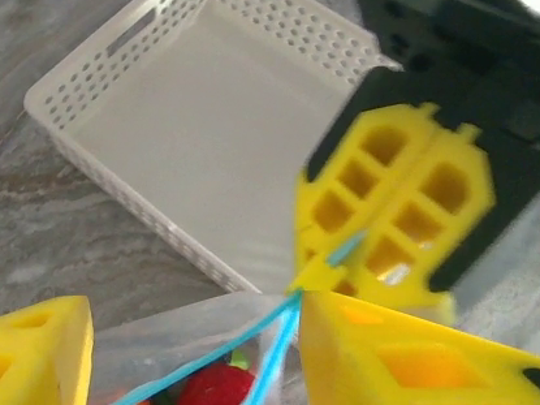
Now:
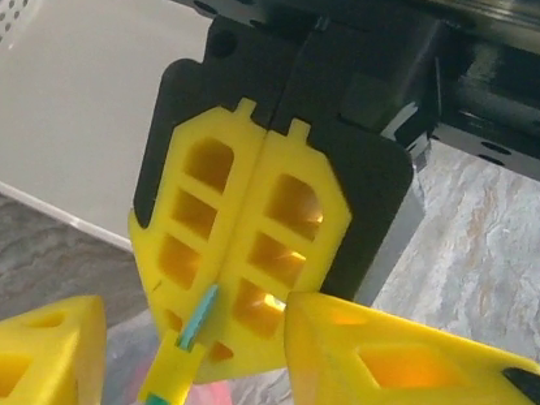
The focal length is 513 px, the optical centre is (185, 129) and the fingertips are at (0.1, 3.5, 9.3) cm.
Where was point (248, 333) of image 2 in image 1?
[373, 278]
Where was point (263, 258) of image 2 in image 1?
[406, 222]
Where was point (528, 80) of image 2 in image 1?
out of view
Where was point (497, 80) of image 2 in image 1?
out of view
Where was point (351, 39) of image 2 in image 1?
[529, 76]
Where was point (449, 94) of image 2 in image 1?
out of view
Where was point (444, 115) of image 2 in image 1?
out of view
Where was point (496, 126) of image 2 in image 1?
out of view
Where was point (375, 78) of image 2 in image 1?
out of view
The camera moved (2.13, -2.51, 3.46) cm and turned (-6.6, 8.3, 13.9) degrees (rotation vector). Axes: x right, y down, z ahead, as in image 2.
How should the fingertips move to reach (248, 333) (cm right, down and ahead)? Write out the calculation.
Match in image 1: (373, 278)
Lens distortion: small
Corrected for the turn = (373, 278) rotated by (6.6, -8.3, -13.9) degrees = (311, 174)
Parallax in y = 174 − 333 = -159 px
Pixels from centre = 174 − 129 = 45 px
Depth = (focal length × move down − pixels from centre × move ahead) / parallax = (513 × (-2.51) − 45 × 3.46) / (-159) = (-1287.63 − 155.7) / (-159) = -1443.33 / (-159) = 9.1 cm
Right of the camera = (x − centre x) × depth / focal length = (248 − 185) × 9.1 / 513 = 1.1 cm
Down from the camera = (y − centre y) × depth / focal length = (333 − 129) × 9.1 / 513 = 3.6 cm
Offset = (right, down, depth) − fingertips = (1.1, 3.6, 9.1) − (0.1, 3.5, 9.3) = (1.0, 0.1, -0.2) cm
Would closing now pinch that exact spot? yes
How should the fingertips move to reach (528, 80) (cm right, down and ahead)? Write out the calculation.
Match in image 1: out of view, so can't triangulate
Depth ≈ 9.3 cm
Right of the camera = (x − centre x) × depth / focal length = (528 − 185) × 9.3 / 513 = 6.2 cm
Down from the camera = (y − centre y) × depth / focal length = (80 − 129) × 9.3 / 513 = -0.9 cm
Offset = (right, down, depth) − fingertips = (6.2, -0.9, 9.3) − (0.1, 3.5, 9.3) = (6.1, -4.4, 0.0) cm
Would closing now pinch that exact spot? no
